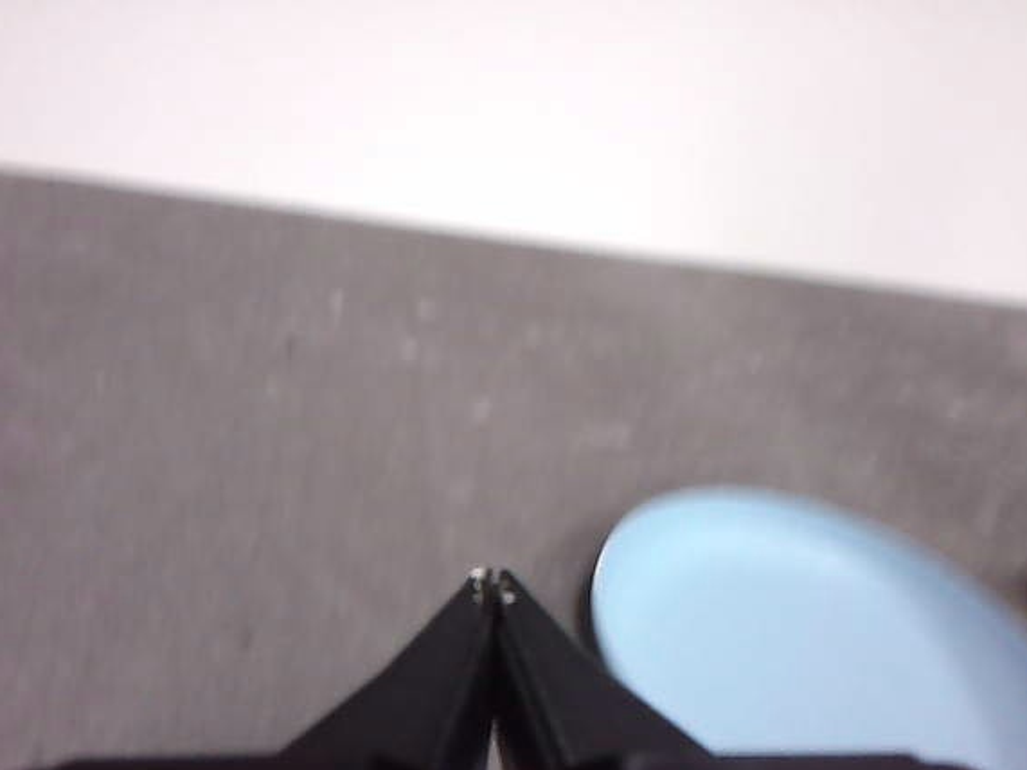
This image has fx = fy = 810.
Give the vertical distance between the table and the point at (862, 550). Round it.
2 cm.
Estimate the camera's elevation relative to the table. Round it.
24 cm.
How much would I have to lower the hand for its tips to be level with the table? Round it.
15 cm.
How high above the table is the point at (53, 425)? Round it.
0 cm.
